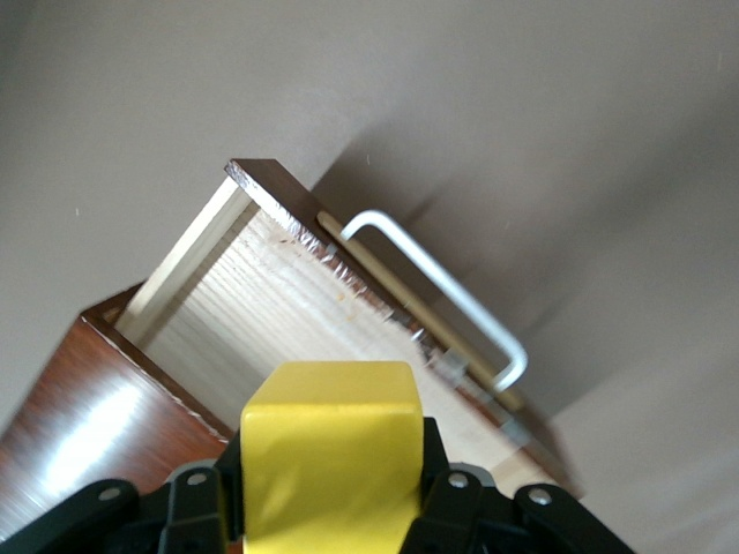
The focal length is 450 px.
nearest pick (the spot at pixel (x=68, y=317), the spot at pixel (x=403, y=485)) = the spot at pixel (x=403, y=485)
